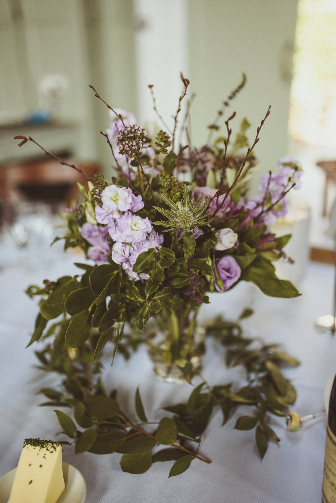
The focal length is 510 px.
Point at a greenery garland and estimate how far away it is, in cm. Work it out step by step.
Pixel: (184, 417)
Endpoints: (41, 403), (295, 395)
Size in pixels = √((295 − 41)² + (403 − 395)²) = 254 px
True size ≈ 32.5 cm
Distance = focal length × true size / size in pixels = 510 × 32.5 / 254 = 65.3 cm
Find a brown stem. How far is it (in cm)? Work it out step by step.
Pixel: (245, 161)
Endpoints: (212, 218), (270, 105)
Size in pixels = √((270 − 212)² + (218 − 105)²) = 127 px
True size ≈ 12.4 cm
Distance = focal length × true size / size in pixels = 510 × 12.4 / 127 = 49.8 cm
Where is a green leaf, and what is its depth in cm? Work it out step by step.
Pixel: (268, 281)
Endpoints: (246, 267), (297, 296)
Size in pixels = √((297 − 246)² + (296 − 267)²) = 59 px
True size ≈ 6.9 cm
Distance = focal length × true size / size in pixels = 510 × 6.9 / 59 = 59.6 cm
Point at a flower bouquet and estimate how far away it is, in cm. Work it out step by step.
Pixel: (164, 242)
Endpoints: (56, 368), (267, 111)
Size in pixels = √((267 − 56)² + (368 − 111)²) = 333 px
True size ≈ 38.6 cm
Distance = focal length × true size / size in pixels = 510 × 38.6 / 333 = 59.1 cm
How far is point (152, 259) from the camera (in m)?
0.528
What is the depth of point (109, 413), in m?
0.618
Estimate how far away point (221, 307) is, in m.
0.957
